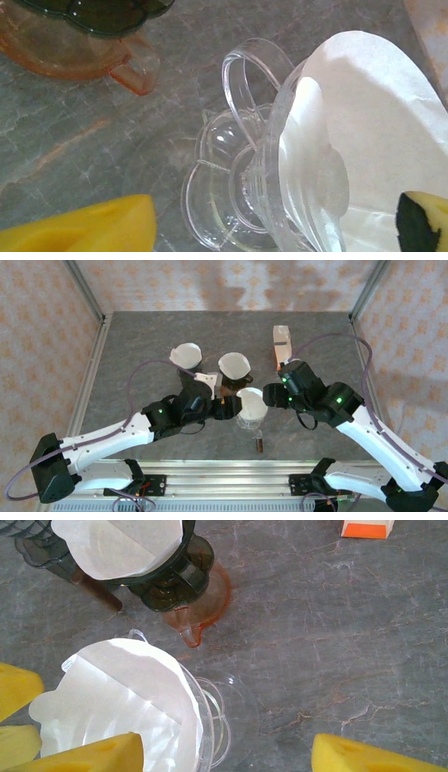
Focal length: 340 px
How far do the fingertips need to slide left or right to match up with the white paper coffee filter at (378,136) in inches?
2.0 to the right
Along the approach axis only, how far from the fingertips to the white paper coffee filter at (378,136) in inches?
2.8
